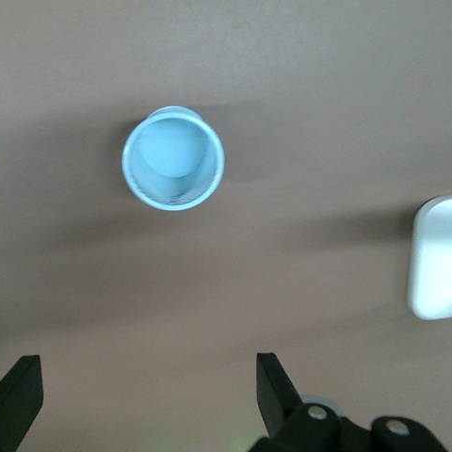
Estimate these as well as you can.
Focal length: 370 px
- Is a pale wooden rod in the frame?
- Nope.
- Robot, how far forward along the approach axis is the blue cup from your fingertips?
- 0.264 m.
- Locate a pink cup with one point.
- I don't see the pink cup anywhere in the frame.
